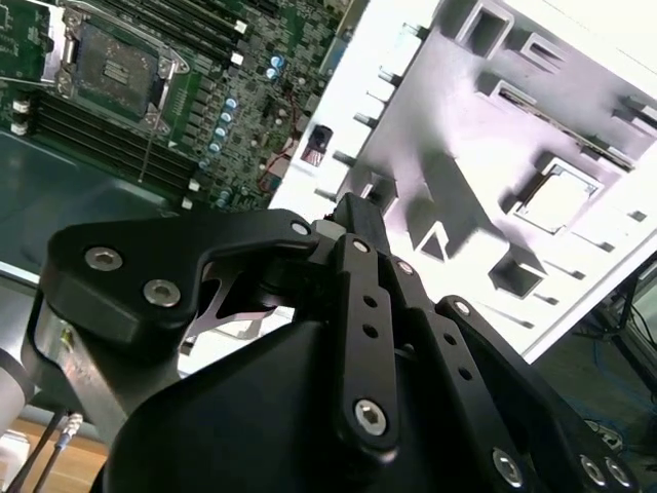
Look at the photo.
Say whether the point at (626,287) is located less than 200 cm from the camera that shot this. yep
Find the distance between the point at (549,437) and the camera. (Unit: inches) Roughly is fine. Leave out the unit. 3
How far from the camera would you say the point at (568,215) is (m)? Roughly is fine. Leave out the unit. 0.37
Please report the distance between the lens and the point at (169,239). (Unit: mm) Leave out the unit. 89
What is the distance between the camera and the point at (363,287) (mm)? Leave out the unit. 101
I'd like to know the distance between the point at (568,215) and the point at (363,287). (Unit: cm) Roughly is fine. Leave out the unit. 34
